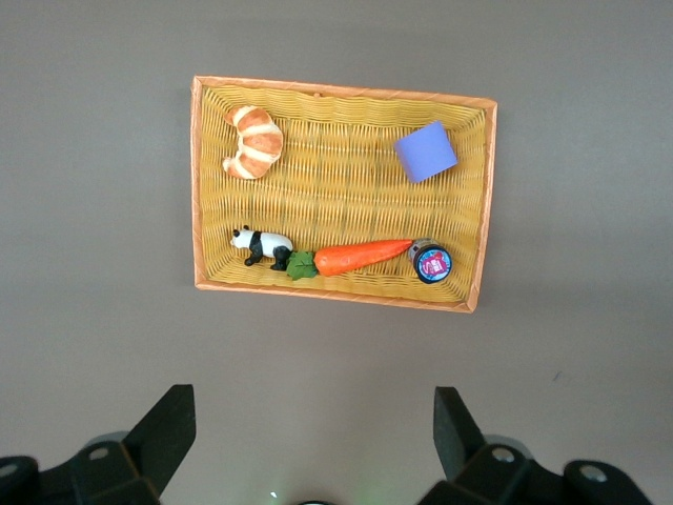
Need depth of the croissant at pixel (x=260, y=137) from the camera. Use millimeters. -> 543 millimeters
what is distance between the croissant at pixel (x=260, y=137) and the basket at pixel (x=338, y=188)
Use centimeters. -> 13.2 centimeters
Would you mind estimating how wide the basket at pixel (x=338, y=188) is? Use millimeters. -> 278 millimeters
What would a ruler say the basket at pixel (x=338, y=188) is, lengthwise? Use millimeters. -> 396 millimeters
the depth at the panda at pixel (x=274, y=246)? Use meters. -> 0.585 meters
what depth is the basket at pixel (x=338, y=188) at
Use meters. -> 0.599 meters
